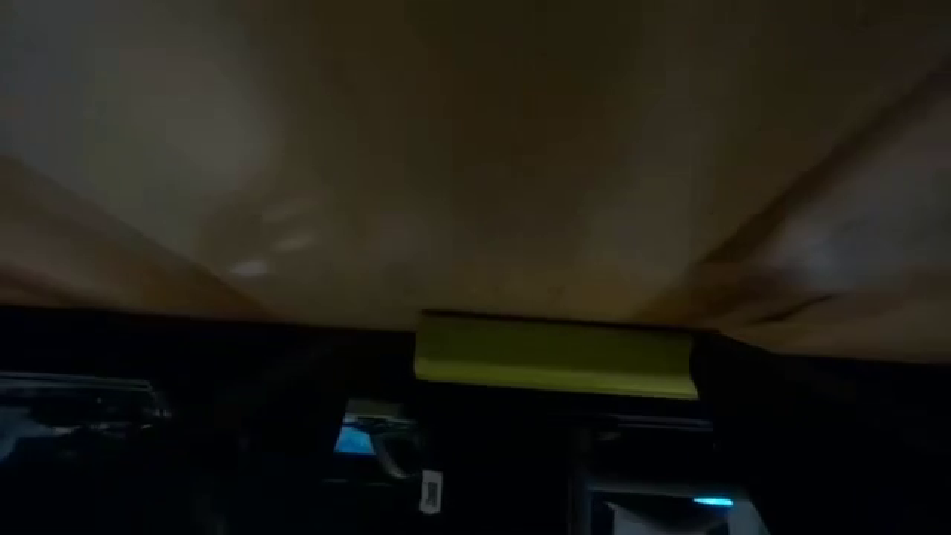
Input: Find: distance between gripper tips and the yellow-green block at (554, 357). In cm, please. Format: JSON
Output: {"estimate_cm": 0.7}
